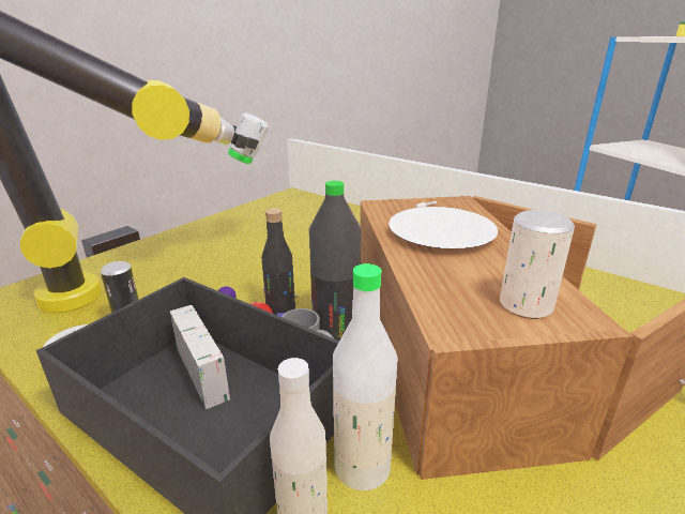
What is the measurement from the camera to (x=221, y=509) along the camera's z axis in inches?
18.91

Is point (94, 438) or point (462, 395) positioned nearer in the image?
point (462, 395)

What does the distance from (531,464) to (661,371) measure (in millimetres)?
224

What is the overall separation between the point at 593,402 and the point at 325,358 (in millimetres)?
363

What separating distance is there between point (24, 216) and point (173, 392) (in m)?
0.47

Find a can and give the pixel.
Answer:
(535, 262)

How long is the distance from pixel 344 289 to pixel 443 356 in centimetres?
28.7

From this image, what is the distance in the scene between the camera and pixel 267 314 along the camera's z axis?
0.73 metres

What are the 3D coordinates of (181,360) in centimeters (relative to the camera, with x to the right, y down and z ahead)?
(-28.8, 18.5, 80.4)

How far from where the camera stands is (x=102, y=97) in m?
0.79

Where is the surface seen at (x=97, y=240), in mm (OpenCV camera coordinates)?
(-1359, -92, 2497)

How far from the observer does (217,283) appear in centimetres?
105.7

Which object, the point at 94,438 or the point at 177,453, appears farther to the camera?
the point at 94,438

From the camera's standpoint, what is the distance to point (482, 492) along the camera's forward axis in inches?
22.67

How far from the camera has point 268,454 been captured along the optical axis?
52.0 centimetres

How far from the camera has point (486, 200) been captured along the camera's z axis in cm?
94.9

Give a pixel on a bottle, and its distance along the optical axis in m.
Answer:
(298, 446), 0.457 m

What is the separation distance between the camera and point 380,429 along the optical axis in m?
0.54

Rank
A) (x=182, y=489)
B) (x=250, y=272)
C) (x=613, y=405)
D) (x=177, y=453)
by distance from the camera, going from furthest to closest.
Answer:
(x=250, y=272), (x=613, y=405), (x=182, y=489), (x=177, y=453)
